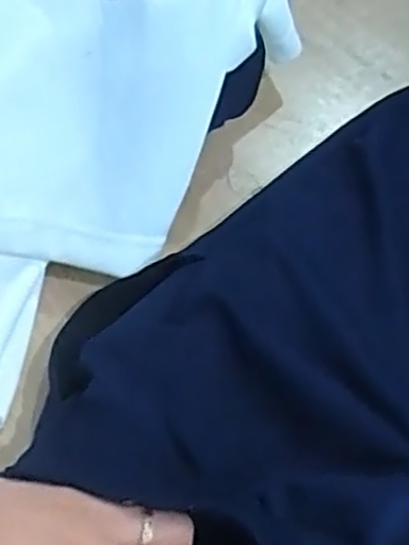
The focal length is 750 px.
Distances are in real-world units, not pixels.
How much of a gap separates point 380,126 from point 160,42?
0.573 ft

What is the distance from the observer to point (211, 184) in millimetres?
480

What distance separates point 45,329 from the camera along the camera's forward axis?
0.419 metres

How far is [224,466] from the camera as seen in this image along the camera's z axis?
35.8 cm

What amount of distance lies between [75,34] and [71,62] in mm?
14

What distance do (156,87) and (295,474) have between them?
0.208 m

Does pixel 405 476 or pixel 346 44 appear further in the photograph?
pixel 346 44

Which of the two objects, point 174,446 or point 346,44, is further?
point 346,44

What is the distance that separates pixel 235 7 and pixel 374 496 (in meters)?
0.259

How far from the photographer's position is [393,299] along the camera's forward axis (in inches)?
16.60

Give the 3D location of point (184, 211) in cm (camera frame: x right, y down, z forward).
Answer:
(-1.2, -3.8, 46.3)

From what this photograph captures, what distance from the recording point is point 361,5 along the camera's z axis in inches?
22.53

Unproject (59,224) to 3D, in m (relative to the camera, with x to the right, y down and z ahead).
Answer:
(-0.079, -0.027, 0.409)

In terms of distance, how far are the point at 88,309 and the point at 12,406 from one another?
0.214 feet

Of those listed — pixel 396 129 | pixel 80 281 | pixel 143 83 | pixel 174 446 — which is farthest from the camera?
pixel 396 129

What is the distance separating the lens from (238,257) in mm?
416

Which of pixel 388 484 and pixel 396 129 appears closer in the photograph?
pixel 388 484

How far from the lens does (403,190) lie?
1.520 ft

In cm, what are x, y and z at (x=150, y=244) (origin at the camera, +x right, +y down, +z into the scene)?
(-3.0, -1.6, 42.6)

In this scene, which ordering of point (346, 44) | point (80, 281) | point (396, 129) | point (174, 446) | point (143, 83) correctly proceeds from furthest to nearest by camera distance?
1. point (346, 44)
2. point (396, 129)
3. point (80, 281)
4. point (143, 83)
5. point (174, 446)

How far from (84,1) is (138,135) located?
0.074 meters

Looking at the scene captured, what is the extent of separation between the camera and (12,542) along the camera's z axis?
0.291 metres

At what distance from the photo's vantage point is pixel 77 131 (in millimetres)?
392
